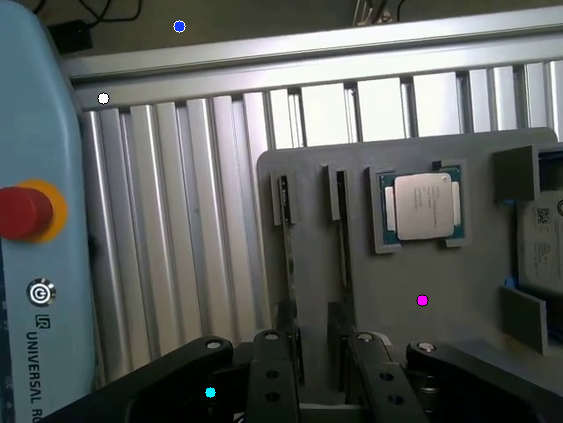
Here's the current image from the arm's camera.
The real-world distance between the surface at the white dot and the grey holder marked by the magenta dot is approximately 26cm.
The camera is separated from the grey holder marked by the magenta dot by 24cm.
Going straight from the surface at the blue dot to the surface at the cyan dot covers 115cm.
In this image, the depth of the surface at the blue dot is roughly 103cm.
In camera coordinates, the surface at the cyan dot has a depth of 10cm.
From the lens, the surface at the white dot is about 24cm away.
